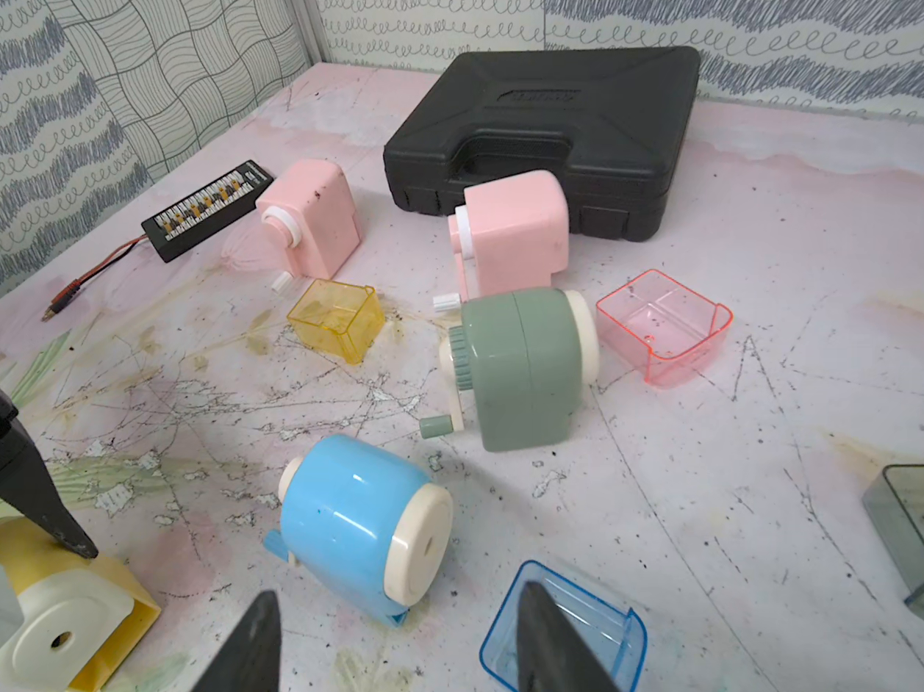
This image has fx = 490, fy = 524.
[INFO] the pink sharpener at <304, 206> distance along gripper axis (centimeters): 32.6
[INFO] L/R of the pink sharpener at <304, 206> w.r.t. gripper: left
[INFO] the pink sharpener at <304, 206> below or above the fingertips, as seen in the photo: above
